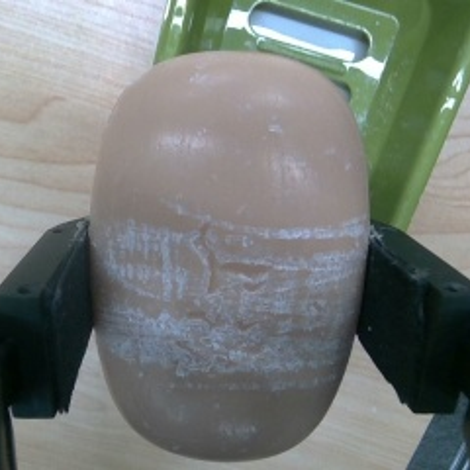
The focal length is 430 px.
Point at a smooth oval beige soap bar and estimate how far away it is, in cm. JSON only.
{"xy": [228, 218], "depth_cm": 7.1}
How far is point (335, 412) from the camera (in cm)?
19.7
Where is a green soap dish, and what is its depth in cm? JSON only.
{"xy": [396, 49], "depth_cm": 14.4}
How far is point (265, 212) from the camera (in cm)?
7.1
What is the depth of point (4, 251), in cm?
18.2
